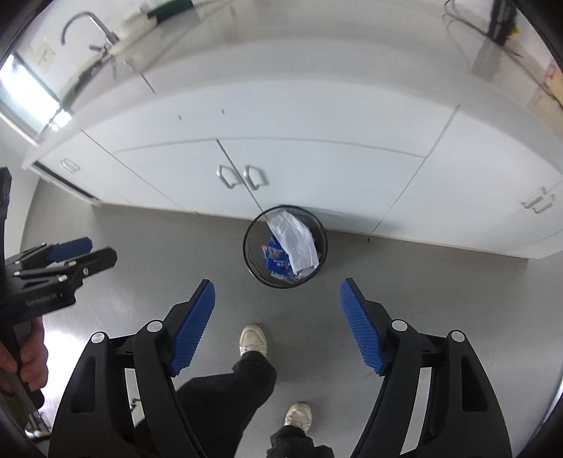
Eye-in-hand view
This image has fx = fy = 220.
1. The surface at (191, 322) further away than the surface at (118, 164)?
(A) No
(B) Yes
(A) No
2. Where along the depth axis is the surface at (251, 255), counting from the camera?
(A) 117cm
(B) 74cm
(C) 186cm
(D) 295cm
(B) 74cm
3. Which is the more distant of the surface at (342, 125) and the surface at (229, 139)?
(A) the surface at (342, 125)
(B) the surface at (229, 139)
(B) the surface at (229, 139)
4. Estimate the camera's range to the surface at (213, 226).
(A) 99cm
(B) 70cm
(A) 99cm
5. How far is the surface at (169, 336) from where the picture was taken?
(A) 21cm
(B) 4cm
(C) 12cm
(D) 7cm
(D) 7cm
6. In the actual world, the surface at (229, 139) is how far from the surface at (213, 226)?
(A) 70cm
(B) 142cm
(A) 70cm
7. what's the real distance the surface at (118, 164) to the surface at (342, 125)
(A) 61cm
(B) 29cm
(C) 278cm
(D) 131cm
(A) 61cm
